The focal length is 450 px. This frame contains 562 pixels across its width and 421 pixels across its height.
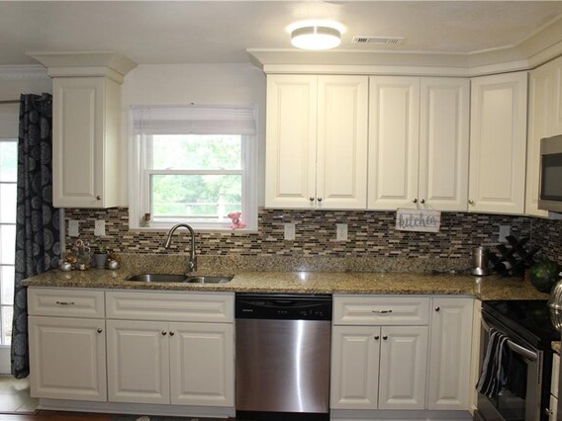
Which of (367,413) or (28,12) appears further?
(367,413)

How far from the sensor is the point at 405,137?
2.82 metres

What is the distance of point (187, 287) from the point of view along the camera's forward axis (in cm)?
263

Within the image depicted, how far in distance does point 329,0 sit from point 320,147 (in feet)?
3.26

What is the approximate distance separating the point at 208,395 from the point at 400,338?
3.87 feet

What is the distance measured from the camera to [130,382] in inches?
107

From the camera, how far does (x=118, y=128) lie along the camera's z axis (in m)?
3.13

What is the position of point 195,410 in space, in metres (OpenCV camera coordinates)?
(-0.52, 1.22, 2.75)

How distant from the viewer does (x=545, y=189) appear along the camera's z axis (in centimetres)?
228

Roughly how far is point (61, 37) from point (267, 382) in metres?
2.29

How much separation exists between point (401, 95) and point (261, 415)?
2116 mm

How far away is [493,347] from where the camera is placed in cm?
219

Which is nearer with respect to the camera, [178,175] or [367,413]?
[367,413]

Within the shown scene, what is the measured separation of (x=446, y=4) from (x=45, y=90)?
2.69 m

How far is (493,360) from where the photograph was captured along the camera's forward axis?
2.18 metres

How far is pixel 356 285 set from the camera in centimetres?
267

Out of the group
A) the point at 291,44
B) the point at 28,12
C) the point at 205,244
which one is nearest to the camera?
the point at 28,12

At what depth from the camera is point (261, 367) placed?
2625 mm

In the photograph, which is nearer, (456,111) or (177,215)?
(456,111)

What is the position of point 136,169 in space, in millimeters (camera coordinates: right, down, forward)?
(-1035, -293, 3233)

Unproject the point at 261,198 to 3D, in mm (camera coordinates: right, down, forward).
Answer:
(-135, -87, 3174)

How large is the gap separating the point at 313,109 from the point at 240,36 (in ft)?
2.04

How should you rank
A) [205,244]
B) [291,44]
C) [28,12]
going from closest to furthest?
[28,12], [291,44], [205,244]
